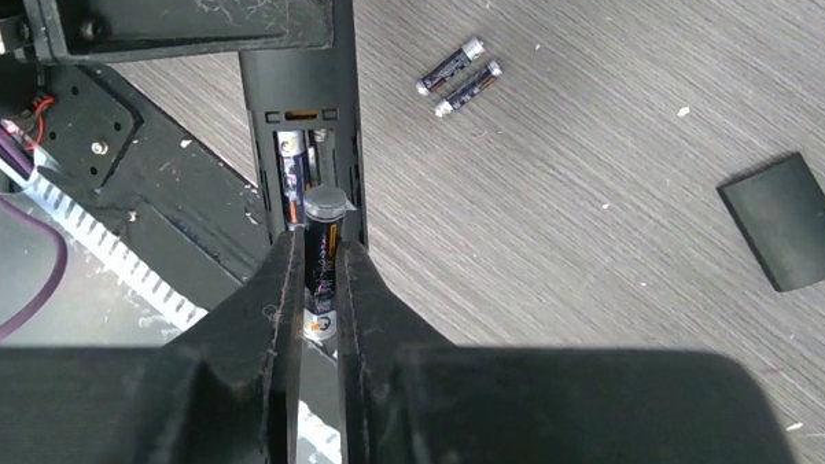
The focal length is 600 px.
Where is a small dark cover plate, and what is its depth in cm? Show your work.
Pixel: (792, 228)
Opposite edges: (759, 170), (822, 279)
Size in pixels = sqrt((822 - 759)**2 + (279 - 170)**2) = 126 px
Real size ~ 6.3 cm
Depth = focal length * real size / size in pixels = 600 * 6.3 / 126 = 30.0 cm
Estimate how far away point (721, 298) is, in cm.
31.9
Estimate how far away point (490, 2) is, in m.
0.319
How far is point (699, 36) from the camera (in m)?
0.293
